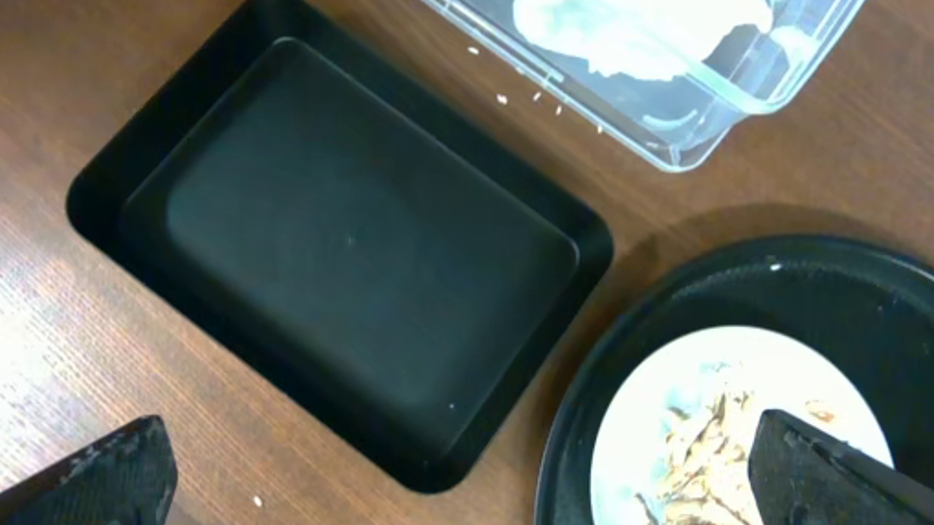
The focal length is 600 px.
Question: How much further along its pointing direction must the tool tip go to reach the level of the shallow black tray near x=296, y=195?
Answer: 0.279m

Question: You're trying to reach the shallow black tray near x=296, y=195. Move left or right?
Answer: left

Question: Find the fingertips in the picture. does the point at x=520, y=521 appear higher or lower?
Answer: lower

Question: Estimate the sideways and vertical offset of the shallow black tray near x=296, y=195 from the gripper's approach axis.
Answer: 0.109m left; 0.072m down

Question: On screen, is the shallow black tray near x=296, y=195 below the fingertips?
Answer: no

